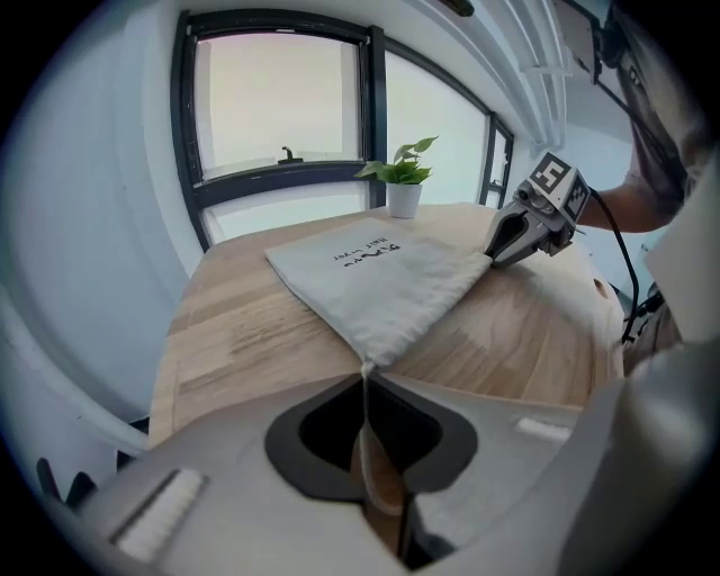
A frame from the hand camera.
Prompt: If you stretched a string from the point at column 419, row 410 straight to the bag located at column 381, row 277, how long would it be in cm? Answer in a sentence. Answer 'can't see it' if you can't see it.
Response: My estimate is 14.9 cm.

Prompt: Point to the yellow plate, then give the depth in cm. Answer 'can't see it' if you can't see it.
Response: can't see it

